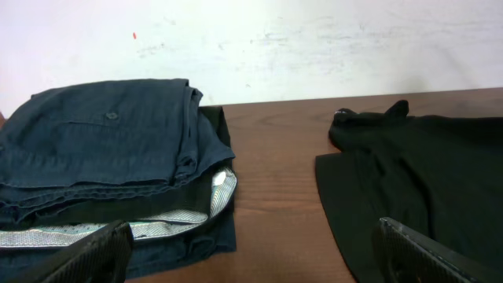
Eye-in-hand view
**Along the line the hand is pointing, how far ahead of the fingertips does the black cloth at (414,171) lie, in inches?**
9.3

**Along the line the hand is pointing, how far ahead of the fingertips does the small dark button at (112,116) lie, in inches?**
9.0

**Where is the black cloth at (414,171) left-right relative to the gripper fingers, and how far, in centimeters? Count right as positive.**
22.9

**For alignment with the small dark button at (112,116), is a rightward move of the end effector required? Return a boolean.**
False

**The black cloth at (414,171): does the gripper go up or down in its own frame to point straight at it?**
down

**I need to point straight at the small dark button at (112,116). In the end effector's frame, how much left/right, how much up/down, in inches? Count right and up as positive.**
[-7.0, -1.6]

